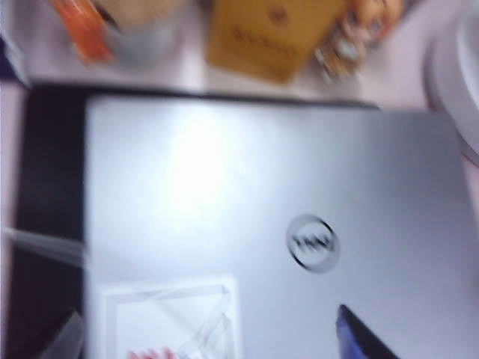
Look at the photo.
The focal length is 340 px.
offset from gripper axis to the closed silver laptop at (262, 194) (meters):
right 0.020; down 0.068
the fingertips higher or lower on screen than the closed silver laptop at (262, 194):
lower
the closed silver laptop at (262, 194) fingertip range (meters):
0.172
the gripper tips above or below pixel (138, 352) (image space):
above
